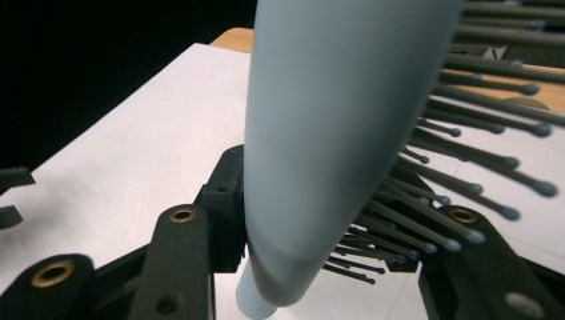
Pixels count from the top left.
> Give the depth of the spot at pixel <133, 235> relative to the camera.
Depth: 318mm.
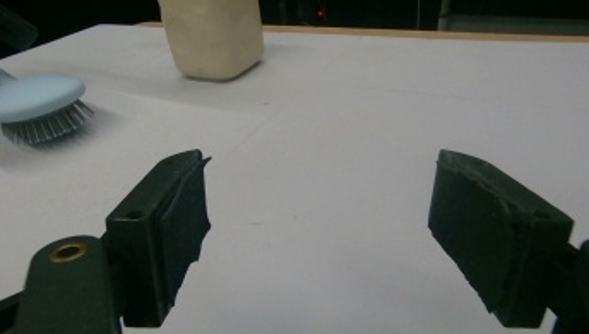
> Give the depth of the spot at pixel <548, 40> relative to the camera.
Depth: 428mm.
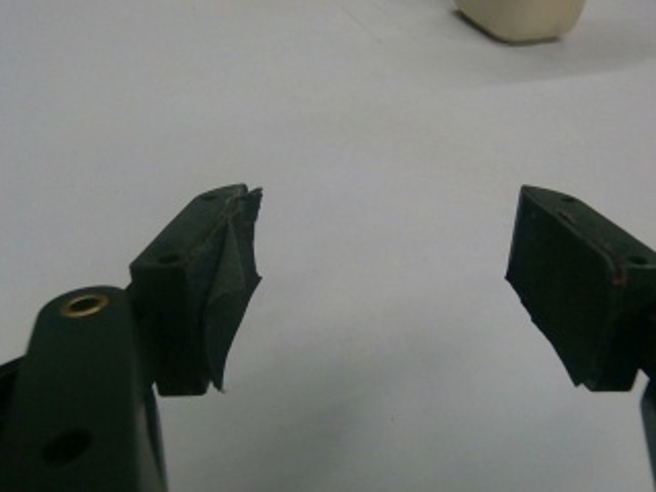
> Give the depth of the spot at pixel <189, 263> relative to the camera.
Depth: 77mm.
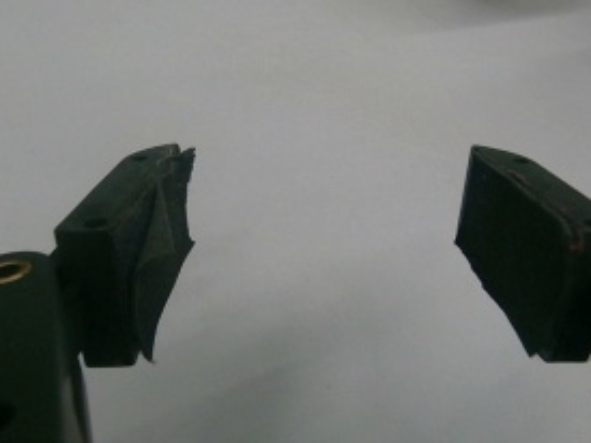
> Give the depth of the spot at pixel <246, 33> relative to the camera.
Depth: 252mm.
